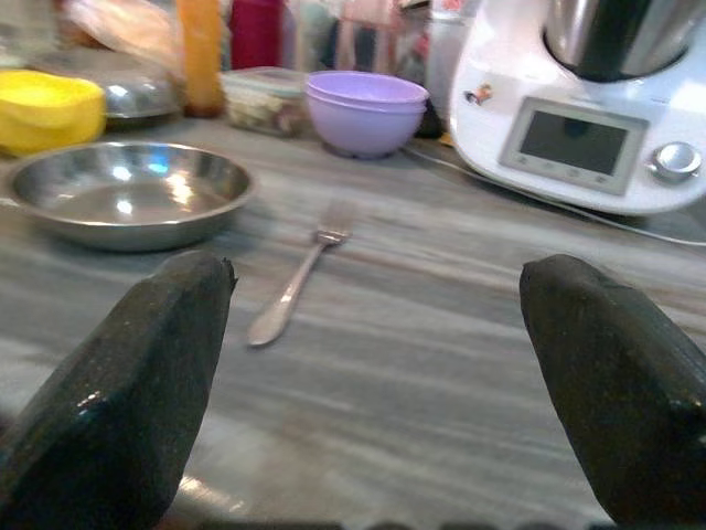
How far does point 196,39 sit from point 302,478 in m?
0.533

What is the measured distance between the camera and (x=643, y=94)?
1.373ft

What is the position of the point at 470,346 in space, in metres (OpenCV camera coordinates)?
(0.063, 0.047, 0.242)

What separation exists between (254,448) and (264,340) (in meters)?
0.061

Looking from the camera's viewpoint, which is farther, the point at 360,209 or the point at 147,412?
the point at 360,209

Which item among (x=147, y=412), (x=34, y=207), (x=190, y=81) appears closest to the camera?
(x=147, y=412)

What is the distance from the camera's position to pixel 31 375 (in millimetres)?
188

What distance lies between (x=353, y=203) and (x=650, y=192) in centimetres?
26.4

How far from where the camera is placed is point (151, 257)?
27.9cm

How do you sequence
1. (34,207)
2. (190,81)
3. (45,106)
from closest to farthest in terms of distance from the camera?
(34,207) → (45,106) → (190,81)

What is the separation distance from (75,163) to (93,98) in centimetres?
9.9

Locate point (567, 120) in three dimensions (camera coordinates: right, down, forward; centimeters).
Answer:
(20.9, -13.5, 43.5)

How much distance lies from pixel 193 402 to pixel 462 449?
0.139m

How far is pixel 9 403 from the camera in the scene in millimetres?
174

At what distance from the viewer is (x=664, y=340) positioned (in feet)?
0.212

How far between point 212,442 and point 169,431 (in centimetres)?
11.6

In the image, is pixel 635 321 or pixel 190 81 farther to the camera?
pixel 190 81

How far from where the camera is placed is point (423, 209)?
40.7 centimetres

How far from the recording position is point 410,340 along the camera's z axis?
0.787 feet

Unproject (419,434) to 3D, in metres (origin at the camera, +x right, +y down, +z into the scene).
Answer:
(0.028, 0.074, 0.187)

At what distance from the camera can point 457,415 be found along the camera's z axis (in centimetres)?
19.8

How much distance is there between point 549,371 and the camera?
3.51 inches
